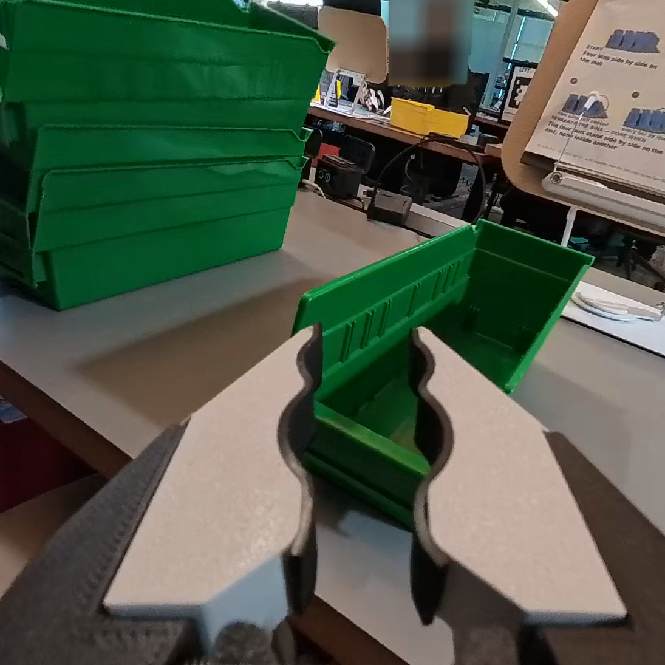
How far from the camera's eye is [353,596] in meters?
0.208

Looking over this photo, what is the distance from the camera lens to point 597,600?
0.059 meters

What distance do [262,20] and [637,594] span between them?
55.1cm

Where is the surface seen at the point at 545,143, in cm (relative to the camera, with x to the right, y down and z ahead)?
(23.1, -19.8, 52.5)

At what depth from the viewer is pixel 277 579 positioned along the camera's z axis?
0.067 m

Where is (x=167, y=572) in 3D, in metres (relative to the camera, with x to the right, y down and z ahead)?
(-0.022, 0.033, 0.067)

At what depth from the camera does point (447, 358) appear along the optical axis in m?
0.114

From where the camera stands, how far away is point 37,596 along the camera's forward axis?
65 millimetres

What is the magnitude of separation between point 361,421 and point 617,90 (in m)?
0.448

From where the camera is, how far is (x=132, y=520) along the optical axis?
7.5 centimetres

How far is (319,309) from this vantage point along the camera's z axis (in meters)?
0.242

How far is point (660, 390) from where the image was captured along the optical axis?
17.13 inches

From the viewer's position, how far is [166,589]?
6.4 cm

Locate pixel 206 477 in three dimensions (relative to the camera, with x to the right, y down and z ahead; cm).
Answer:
(-2.1, 2.5, 8.2)
